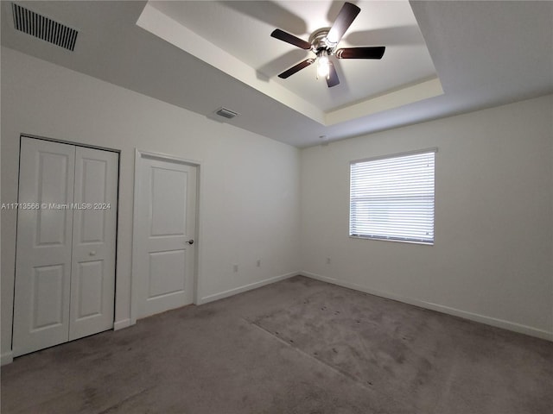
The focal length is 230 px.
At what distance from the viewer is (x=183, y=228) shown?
332cm

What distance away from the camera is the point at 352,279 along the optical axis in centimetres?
418

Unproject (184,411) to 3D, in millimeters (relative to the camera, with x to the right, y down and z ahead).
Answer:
(-636, 1418, 1564)

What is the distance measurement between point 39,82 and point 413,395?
429cm

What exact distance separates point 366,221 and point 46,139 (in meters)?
4.45

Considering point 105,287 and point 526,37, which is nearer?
point 526,37

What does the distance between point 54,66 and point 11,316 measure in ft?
7.90

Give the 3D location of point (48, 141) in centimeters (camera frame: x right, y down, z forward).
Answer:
(-228, -65, 227)

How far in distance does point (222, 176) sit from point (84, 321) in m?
2.44

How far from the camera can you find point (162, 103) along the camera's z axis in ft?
9.82

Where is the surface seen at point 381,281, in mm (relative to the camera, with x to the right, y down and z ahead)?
(1780, 1267, 3838)

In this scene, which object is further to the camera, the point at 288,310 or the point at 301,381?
the point at 288,310

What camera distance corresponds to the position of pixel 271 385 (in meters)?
1.81

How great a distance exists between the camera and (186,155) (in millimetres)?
3252

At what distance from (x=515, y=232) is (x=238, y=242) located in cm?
377

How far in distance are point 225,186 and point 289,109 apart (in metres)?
1.56

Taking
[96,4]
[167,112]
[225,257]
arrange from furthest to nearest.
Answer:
[225,257] > [167,112] > [96,4]

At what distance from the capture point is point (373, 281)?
3.93m

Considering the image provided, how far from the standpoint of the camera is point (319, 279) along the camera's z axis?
15.3 feet

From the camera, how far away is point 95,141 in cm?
250

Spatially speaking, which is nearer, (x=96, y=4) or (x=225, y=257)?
(x=96, y=4)

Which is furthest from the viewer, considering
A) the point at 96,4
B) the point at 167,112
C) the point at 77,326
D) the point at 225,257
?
the point at 225,257

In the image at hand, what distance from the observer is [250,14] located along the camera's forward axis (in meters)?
1.91
